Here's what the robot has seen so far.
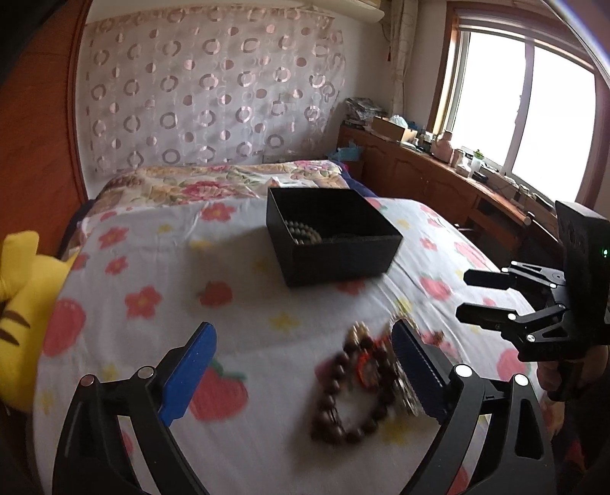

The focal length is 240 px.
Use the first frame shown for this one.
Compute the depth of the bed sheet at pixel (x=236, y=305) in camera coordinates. 212 mm.
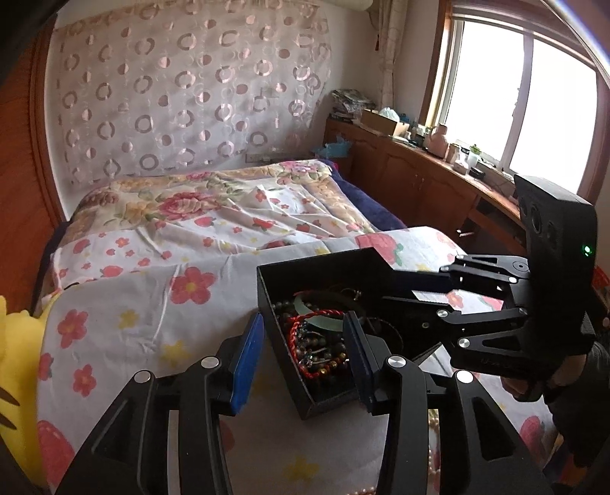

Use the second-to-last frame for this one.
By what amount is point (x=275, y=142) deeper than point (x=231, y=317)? 1725 mm.
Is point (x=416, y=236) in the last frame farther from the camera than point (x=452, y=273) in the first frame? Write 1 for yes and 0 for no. 1
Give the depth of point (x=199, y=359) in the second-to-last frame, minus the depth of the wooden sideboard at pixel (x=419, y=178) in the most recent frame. -1222 mm.
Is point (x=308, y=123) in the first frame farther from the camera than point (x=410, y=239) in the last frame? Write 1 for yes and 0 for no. 1
